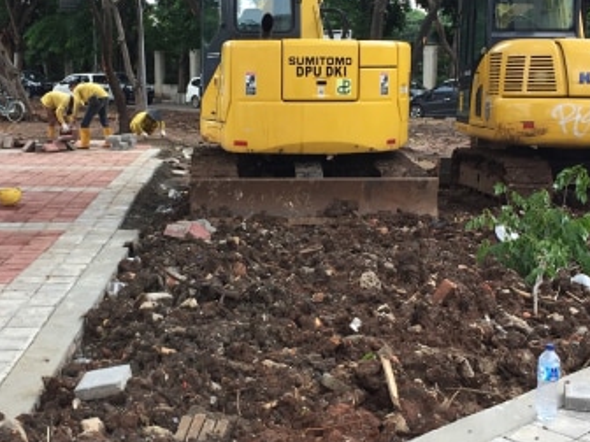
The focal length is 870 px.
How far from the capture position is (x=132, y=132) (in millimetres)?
18472

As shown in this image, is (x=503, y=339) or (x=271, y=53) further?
(x=271, y=53)

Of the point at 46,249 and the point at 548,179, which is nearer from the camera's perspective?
the point at 46,249

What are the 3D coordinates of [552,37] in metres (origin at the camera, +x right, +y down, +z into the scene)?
(2.93, -2.09, 9.87)

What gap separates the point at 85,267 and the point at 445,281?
2608 millimetres

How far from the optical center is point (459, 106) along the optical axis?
36.1 feet

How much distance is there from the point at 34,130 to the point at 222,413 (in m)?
18.7

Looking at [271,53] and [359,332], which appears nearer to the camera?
[359,332]

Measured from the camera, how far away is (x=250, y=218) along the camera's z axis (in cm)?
797

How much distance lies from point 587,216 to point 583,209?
3.24m

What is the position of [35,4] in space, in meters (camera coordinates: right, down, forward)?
(-10.12, -8.47, 33.17)

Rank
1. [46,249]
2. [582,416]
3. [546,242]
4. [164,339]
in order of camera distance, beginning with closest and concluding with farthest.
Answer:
[582,416] → [164,339] → [546,242] → [46,249]

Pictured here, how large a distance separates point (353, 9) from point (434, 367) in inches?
1118

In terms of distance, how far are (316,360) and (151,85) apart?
41.4 meters

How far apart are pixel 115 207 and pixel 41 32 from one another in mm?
28064

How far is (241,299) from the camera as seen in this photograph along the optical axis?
5467 millimetres

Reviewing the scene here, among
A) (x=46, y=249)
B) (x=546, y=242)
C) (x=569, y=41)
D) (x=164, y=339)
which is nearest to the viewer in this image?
(x=164, y=339)

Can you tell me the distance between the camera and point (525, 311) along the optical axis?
5.39 metres

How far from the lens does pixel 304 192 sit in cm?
815

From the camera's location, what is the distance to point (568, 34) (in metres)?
10.2

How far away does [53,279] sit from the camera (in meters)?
5.97

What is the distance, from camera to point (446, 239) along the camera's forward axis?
24.4 feet

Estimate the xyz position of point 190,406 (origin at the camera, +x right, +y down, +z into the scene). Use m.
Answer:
(-0.47, 0.83, 3.92)
